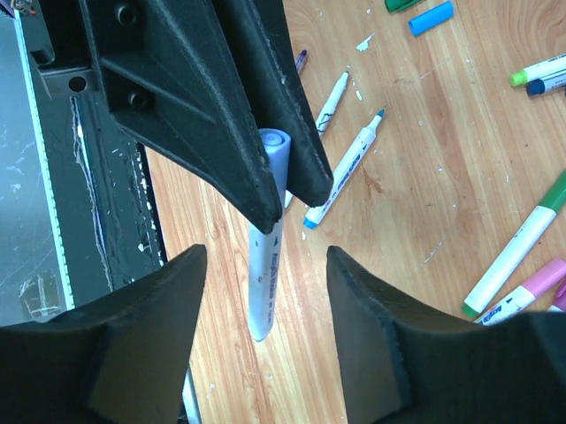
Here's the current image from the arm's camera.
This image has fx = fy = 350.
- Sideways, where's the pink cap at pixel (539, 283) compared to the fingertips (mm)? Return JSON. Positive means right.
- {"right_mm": 185}
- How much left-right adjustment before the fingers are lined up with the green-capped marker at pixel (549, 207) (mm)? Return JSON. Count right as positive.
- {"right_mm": 190}
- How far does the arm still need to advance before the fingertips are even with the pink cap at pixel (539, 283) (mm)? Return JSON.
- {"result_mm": 31}
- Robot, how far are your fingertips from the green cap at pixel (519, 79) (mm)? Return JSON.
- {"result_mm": 228}
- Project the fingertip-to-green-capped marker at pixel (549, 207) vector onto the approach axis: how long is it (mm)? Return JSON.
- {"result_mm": 71}
